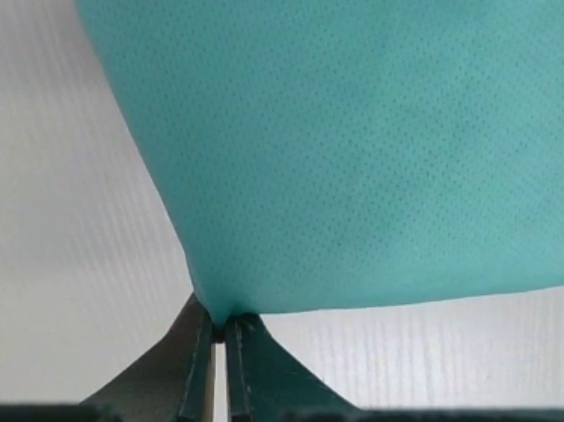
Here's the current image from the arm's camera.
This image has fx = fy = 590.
<question>Need depth of the spot at <35, 379> from the camera. Measure in centimetres.</question>
<answer>Its depth is about 28.0 cm.</answer>
<question>I want the depth gap: how far behind the spot at <267, 276> is the spot at <74, 327>? Measure in centimetres.</question>
<answer>Approximately 14.0 cm.</answer>
<question>Is it more than 12 cm from the camera to the spot at <498, 327>?</question>
<answer>Yep.</answer>
<question>Pick the farther one: the spot at <245, 314> or the spot at <97, 148>.</question>
<answer>The spot at <97, 148> is the farther one.</answer>
